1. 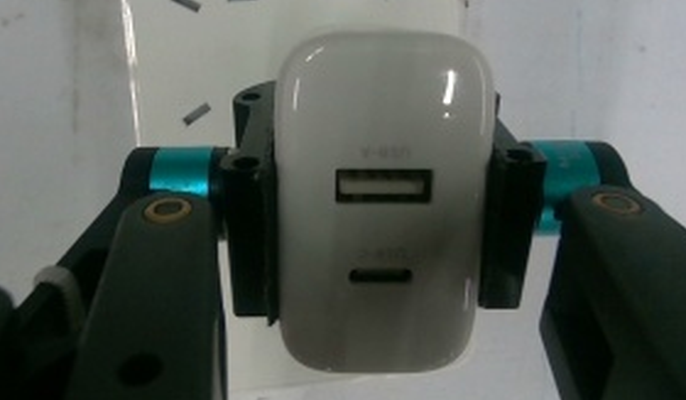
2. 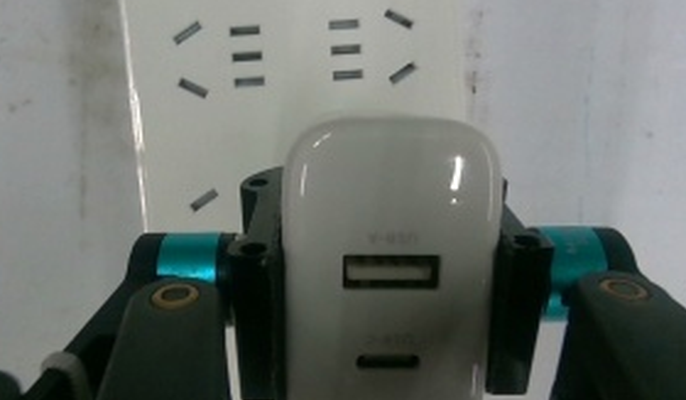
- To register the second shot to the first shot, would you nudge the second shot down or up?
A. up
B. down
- A
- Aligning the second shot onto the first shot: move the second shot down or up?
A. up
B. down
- A
